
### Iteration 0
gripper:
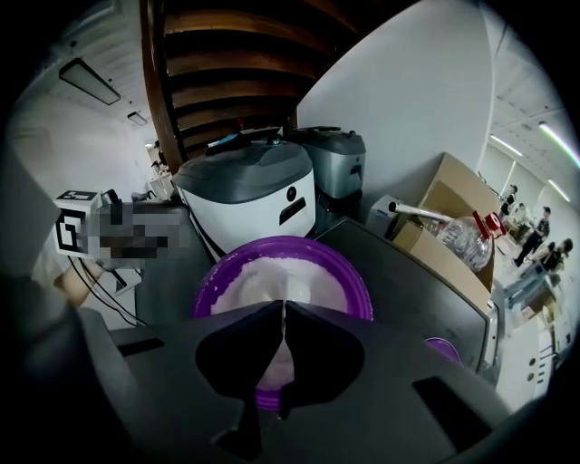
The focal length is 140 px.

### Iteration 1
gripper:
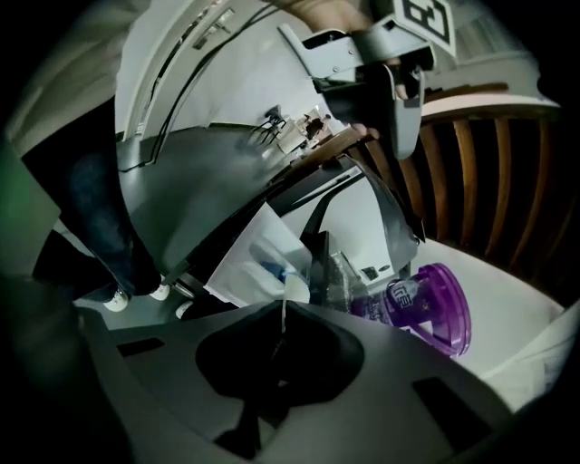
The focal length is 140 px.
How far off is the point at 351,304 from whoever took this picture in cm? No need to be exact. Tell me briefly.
It's roughly 21 cm from the lens.
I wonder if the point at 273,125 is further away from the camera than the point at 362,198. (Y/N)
Y.
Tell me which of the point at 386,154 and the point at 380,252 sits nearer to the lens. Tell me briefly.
The point at 380,252 is nearer.
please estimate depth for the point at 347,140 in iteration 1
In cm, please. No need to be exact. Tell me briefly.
Depth: 112 cm.
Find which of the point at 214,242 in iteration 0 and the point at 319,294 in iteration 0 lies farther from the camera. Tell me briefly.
The point at 214,242 in iteration 0 is more distant.
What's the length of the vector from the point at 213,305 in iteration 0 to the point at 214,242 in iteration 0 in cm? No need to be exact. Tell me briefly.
Around 42 cm, point to point.
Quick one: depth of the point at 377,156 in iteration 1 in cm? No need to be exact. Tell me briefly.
It's 110 cm away.
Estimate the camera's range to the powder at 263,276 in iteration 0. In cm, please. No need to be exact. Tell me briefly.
Close to 16 cm.
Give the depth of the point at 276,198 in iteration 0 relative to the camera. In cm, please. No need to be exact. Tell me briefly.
It's 42 cm away.
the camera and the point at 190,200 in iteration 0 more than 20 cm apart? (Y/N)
Y.
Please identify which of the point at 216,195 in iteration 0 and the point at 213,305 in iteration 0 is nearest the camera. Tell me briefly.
The point at 213,305 in iteration 0.
